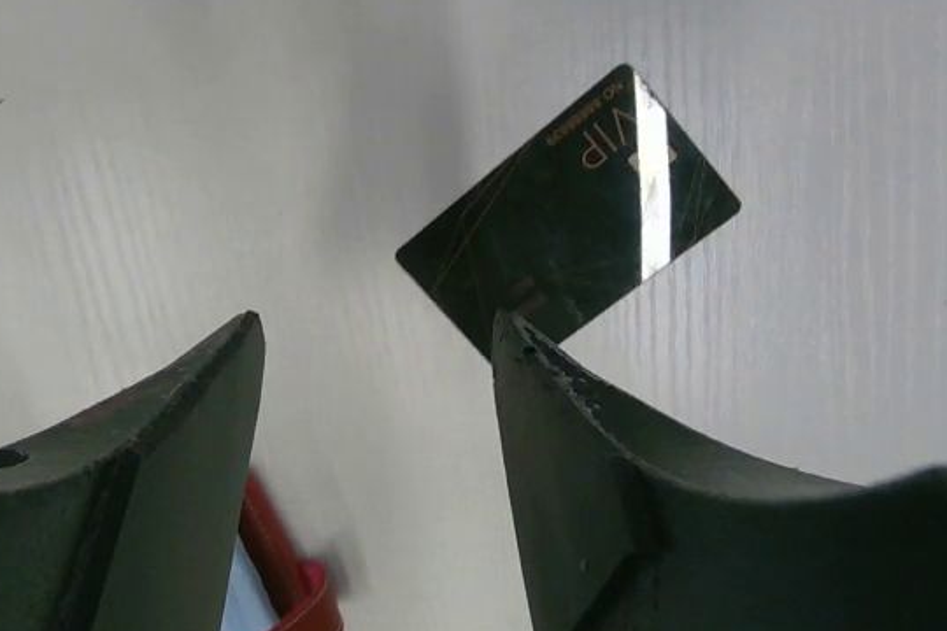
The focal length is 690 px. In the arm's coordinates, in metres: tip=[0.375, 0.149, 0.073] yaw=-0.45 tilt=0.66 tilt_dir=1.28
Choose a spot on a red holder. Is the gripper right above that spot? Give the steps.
Red holder: at (286, 581)
Where the gripper would land: (403, 259)
Error right in the picture ≈ -0.039 m
Error up in the picture ≈ -0.117 m
Picture right, in the arm's axes = (cos(yaw), sin(yaw)) = (cos(-0.45), sin(-0.45)) = (0.900, -0.435)
Picture up, in the arm's axes = (-sin(yaw), cos(yaw)) = (0.435, 0.900)
Move = error right · picture right + error up · picture up = -0.039 · (0.900, -0.435) + (-0.117) · (0.435, 0.900) = (-0.086, -0.088) m
New position = tip + move = (0.375, 0.149) + (-0.086, -0.088) = (0.289, 0.061) m
Length of the move = √((-0.086)² + (-0.088)²) = 0.123 m
Lined up (within 0.02 m)? 0.123 ≥ 0.02, so no
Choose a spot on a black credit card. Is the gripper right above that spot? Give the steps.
Black credit card: at (570, 221)
Where the gripper would land: (403, 259)
Error right in the picture ≈ 0.048 m
Error up in the picture ≈ 0.012 m
Picture right, in the arm's axes = (cos(yaw), sin(yaw)) = (cos(-0.45), sin(-0.45)) = (0.900, -0.435)
Picture up, in the arm's axes = (-sin(yaw), cos(yaw)) = (0.435, 0.900)
Move = error right · picture right + error up · picture up = 0.048 · (0.900, -0.435) + 0.012 · (0.435, 0.900) = (0.048, -0.010) m
New position = tip + move = (0.375, 0.149) + (0.048, -0.010) = (0.423, 0.139) m
Length of the move = √(0.048² + (-0.010)²) = 0.049 m
Lined up (within 0.02 m)? 0.049 ≥ 0.02, so no
